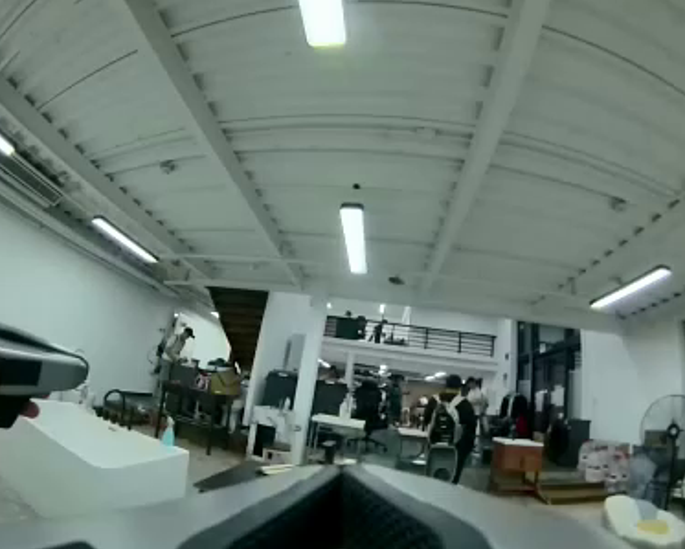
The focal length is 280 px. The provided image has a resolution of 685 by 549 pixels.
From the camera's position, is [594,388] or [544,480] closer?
[544,480]

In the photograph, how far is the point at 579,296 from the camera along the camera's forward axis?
3.055 meters

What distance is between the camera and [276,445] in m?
2.884

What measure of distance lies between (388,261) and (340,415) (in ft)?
7.516

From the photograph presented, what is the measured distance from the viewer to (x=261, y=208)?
2.842 m

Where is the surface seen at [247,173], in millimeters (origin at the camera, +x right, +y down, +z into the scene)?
(-858, -935, 2454)

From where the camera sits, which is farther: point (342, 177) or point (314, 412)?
point (314, 412)

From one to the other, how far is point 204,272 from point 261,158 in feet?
9.416

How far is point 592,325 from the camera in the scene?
3.635m

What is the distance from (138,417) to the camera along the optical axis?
367.6 centimetres

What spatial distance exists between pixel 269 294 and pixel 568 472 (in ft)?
19.099

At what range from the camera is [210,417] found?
3.649 meters

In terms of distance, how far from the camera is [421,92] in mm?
1546

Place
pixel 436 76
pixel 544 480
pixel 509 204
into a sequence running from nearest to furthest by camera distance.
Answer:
pixel 436 76
pixel 509 204
pixel 544 480

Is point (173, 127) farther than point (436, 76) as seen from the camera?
Yes

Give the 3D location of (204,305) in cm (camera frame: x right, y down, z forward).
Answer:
(-280.6, 57.0, 530.5)

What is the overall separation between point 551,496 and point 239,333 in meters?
5.869

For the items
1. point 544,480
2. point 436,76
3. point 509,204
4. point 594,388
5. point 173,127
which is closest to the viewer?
point 436,76

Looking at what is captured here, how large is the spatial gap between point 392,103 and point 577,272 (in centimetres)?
299.0

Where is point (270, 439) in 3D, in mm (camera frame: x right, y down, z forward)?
(-943, 2099, 3104)

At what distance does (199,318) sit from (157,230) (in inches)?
98.57

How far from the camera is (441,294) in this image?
416.3 centimetres

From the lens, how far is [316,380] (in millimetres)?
4010
